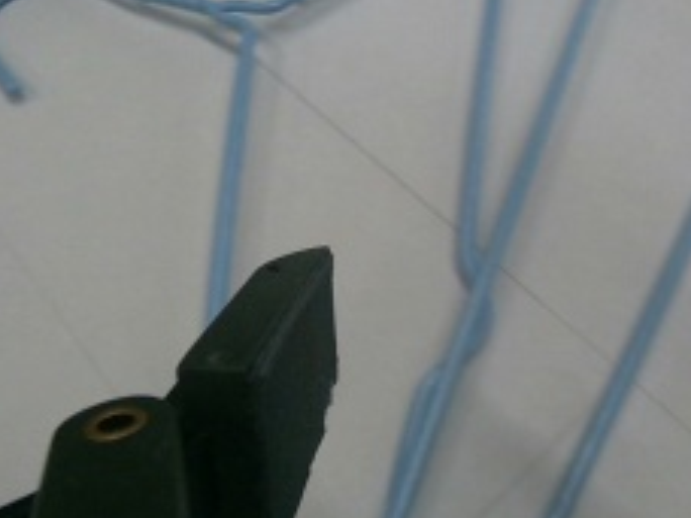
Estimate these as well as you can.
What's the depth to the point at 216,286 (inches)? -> 7.0
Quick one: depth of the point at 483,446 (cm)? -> 14.8
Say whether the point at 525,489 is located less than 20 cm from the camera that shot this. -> yes
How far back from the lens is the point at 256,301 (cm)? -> 8.3
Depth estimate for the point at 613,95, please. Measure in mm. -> 202
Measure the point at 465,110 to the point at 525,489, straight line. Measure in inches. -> 4.6
